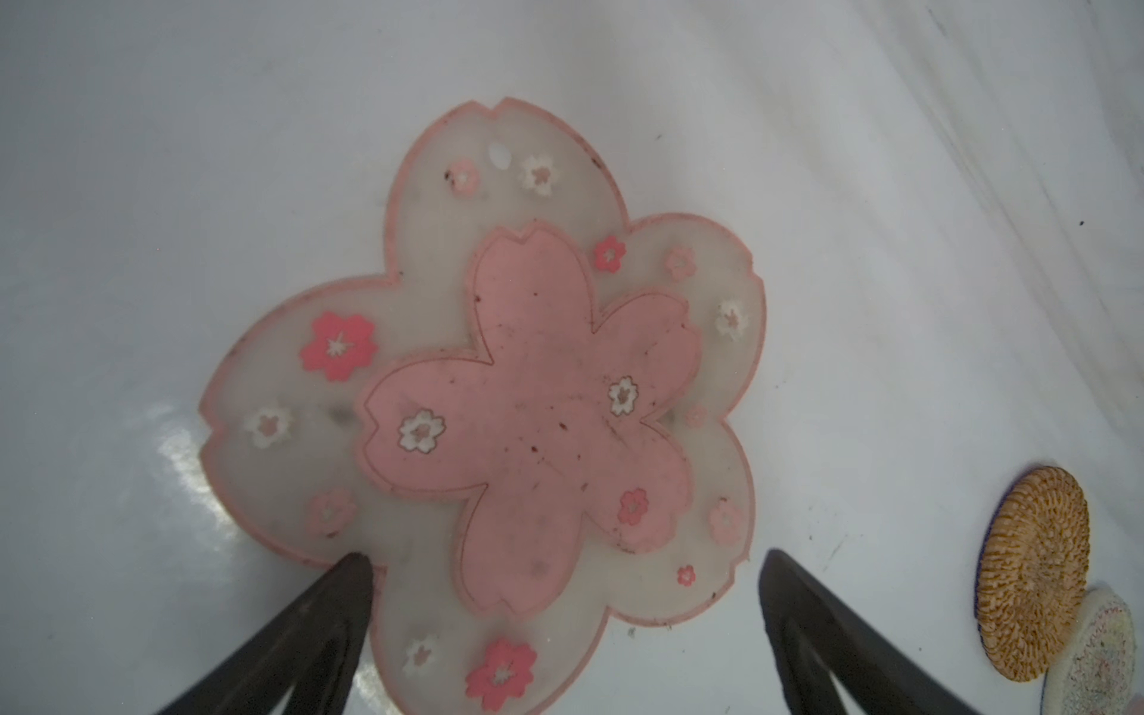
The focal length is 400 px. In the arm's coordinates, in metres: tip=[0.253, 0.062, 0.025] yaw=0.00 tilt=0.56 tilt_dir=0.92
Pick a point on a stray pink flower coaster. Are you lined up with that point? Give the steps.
Stray pink flower coaster: pixel (532, 397)
Where the gripper would land: (535, 536)
Gap right in the image ≈ -0.001 m
Gap up in the image ≈ 0.038 m
Image right, in the arm's axes = (cos(yaw), sin(yaw)) = (cos(0.00), sin(0.00)) = (1.000, 0.000)
Image up, in the arm's axes = (-sin(yaw), cos(yaw)) = (0.000, 1.000)
Move = gap right · image right + gap up · image up = -0.001 · (1.000, 0.000) + 0.038 · (0.000, 1.000) = (-0.001, 0.038) m
Goal = tip + move = (0.253, 0.062) + (-0.001, 0.038) = (0.252, 0.100) m
Length of the move = √((-0.001)² + 0.038²) = 0.038 m
Lined up (within 0.02 m)? 0.038 ≥ 0.02, so no
